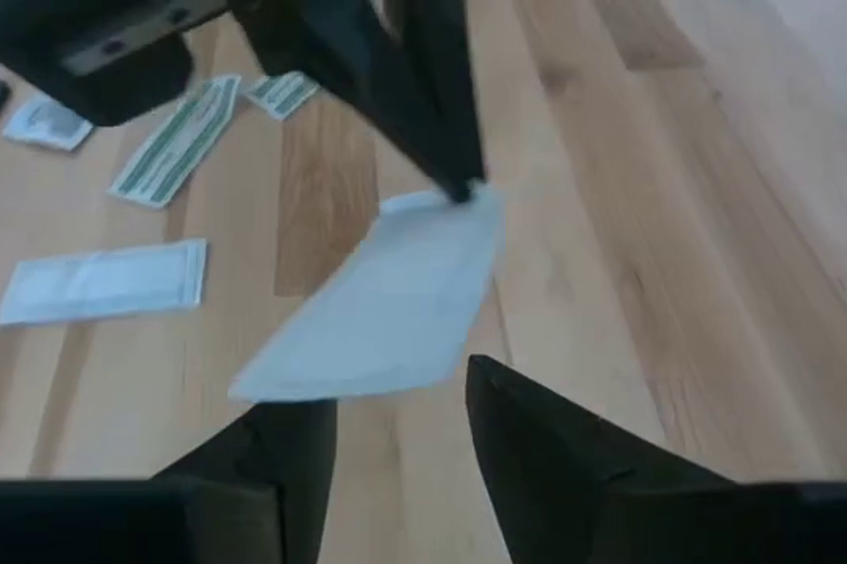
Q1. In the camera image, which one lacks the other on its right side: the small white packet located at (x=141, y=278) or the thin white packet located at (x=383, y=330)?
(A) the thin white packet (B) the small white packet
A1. (A) the thin white packet

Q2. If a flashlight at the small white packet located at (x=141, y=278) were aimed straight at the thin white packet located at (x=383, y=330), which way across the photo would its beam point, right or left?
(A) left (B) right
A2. (B) right

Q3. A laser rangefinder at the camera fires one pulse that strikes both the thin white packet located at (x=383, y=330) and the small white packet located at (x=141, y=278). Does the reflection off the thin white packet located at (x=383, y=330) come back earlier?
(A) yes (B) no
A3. (A) yes

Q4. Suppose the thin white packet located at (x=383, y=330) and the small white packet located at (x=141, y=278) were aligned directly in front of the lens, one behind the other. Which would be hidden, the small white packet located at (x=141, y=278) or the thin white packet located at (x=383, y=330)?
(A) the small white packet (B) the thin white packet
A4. (A) the small white packet

